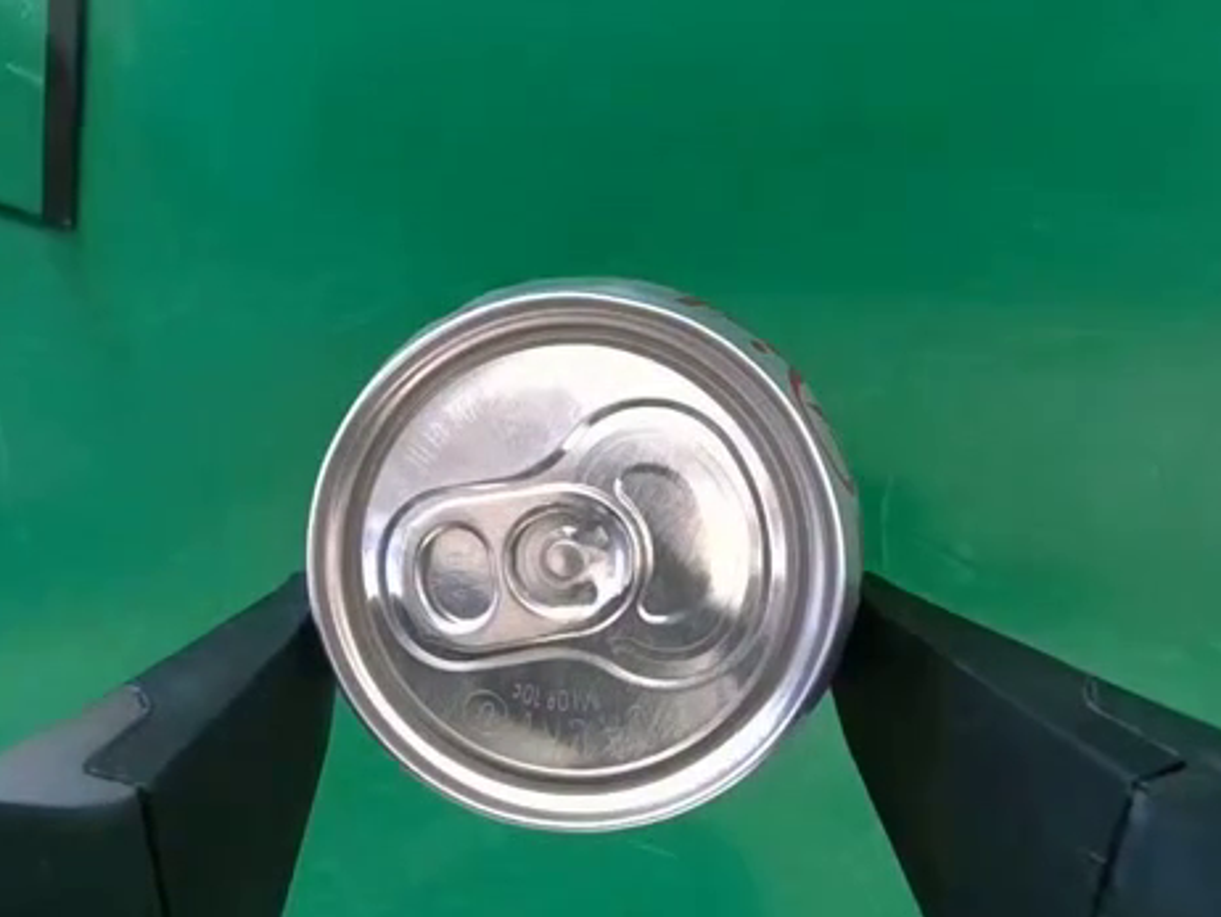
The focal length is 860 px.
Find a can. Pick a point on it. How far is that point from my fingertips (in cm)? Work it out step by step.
Where the fingertips would meet: at (607, 623), depth ~ 10.9 cm
Can: at (588, 532), depth ~ 9.3 cm
Ahead = object depth - fingertip depth = 9.3 - 10.9 = -1.6 cm
Right of the fingertips ~ -0.4 cm
Down from the fingertips ~ -1.2 cm
Distance = sqrt(ahead**2 + right**2 + down**2) = sqrt((-1.6)**2 + (-0.4)**2 + (-1.2)**2) = 2.0 cm
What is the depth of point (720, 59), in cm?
21.8
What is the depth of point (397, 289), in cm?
23.9
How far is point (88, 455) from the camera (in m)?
0.264
